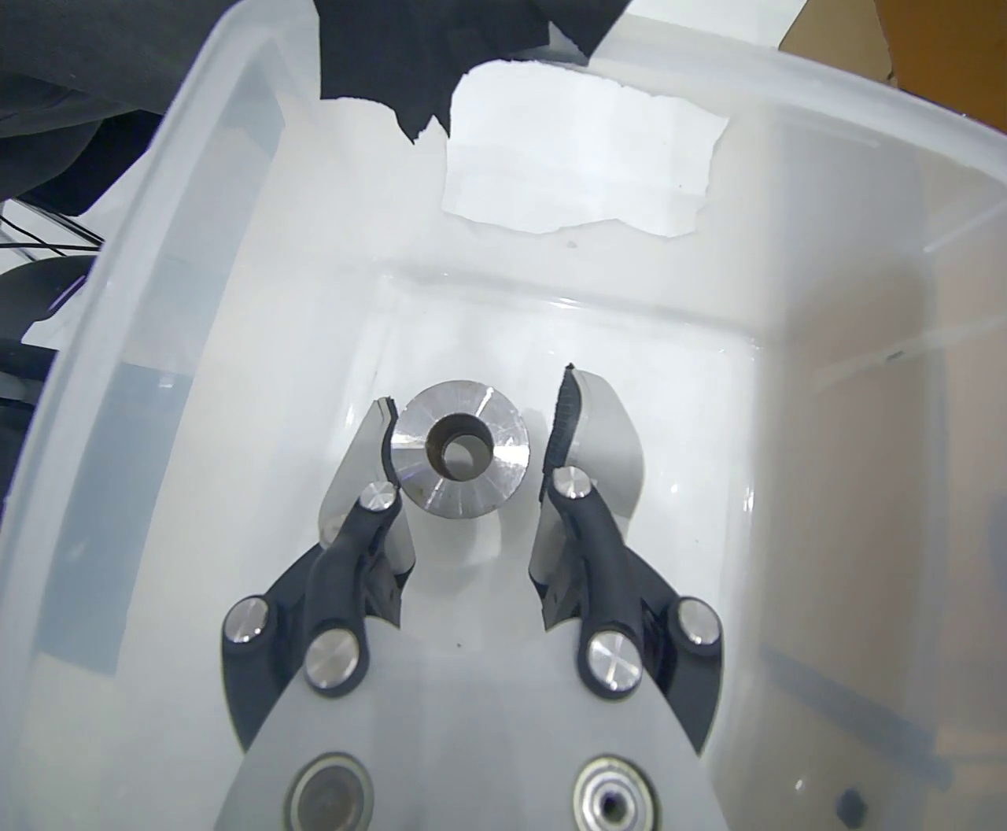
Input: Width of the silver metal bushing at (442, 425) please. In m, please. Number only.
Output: 0.037
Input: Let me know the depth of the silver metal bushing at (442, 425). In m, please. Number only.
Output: 0.107
